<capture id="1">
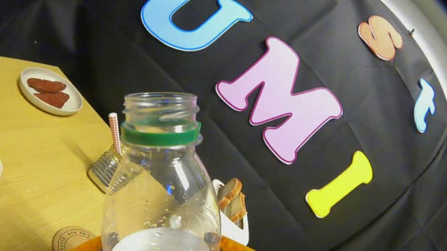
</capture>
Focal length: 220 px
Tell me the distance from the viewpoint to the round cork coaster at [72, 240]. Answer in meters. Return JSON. {"value_m": 0.220}
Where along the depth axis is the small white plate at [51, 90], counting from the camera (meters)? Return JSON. {"value_m": 0.489}
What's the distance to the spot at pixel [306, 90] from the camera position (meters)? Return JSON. {"value_m": 0.656}
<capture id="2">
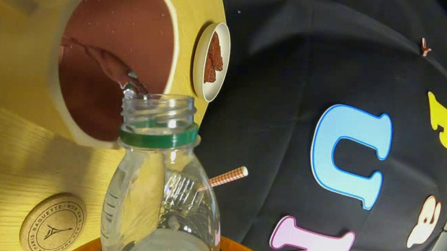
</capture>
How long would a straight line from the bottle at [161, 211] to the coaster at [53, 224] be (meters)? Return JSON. {"value_m": 0.181}
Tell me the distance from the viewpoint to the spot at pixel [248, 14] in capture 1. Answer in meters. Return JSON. {"value_m": 0.637}
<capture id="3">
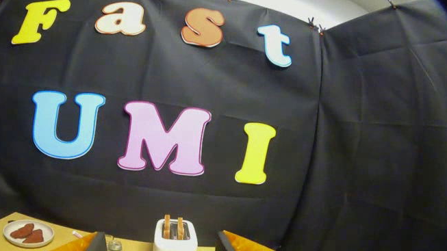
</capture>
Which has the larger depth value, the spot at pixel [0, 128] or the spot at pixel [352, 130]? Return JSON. {"value": "spot at pixel [352, 130]"}
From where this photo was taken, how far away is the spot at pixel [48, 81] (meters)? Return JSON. {"value_m": 0.707}
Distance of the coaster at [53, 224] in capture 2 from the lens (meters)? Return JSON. {"value_m": 0.159}
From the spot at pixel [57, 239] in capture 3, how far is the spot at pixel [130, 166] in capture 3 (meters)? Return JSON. {"value_m": 0.444}
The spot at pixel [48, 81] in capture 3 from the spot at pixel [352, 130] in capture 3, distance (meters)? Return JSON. {"value_m": 1.369}
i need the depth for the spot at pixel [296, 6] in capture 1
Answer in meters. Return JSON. {"value_m": 0.644}
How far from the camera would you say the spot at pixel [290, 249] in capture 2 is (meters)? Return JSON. {"value_m": 0.506}
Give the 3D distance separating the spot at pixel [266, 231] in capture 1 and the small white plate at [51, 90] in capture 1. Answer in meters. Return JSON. {"value_m": 0.859}
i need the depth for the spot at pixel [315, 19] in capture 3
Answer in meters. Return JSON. {"value_m": 1.252}
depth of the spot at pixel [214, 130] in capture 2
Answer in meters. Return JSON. {"value_m": 0.643}
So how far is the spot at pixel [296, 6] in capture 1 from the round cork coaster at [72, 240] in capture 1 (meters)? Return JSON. {"value_m": 0.915}
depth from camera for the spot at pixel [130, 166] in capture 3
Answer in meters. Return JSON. {"value_m": 0.779}
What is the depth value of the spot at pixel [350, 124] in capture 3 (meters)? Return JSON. {"value_m": 0.958}
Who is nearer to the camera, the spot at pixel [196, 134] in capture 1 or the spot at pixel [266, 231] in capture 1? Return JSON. {"value": "spot at pixel [196, 134] in capture 1"}
